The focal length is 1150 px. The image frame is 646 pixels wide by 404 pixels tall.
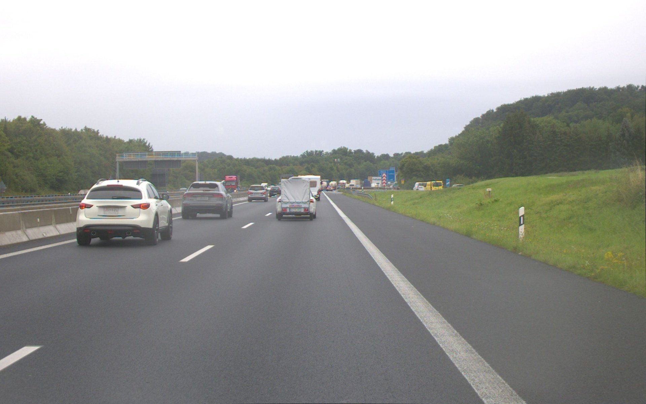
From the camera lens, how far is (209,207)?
50802mm

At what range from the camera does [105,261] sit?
22380 millimetres

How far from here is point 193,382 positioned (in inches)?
355

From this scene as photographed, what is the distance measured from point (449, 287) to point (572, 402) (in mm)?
9197

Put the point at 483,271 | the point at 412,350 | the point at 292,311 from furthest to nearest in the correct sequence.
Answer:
1. the point at 483,271
2. the point at 292,311
3. the point at 412,350

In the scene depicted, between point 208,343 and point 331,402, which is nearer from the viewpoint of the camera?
point 331,402

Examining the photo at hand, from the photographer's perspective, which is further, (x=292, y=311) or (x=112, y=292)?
(x=112, y=292)

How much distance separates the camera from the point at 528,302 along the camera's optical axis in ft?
49.2

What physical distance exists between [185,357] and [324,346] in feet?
4.61

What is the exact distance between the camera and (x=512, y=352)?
34.4ft

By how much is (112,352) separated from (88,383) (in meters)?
1.76

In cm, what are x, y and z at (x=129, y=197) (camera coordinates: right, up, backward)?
(-454, 2, -2725)

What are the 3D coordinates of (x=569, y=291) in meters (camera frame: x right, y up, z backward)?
(3.60, -1.35, -16.69)

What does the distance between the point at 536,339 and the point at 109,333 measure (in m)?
4.30

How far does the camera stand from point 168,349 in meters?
10.7

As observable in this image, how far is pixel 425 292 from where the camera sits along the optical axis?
1636 cm

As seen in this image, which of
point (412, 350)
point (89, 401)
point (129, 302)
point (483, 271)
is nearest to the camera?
point (89, 401)

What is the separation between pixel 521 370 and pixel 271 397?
2.33 metres

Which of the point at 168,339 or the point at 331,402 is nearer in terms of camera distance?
the point at 331,402

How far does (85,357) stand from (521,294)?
7.71 metres

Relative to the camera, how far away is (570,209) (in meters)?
42.0

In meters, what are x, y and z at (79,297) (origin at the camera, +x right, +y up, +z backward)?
(-3.20, -1.30, -15.25)

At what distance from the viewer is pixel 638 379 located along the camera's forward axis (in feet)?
30.1
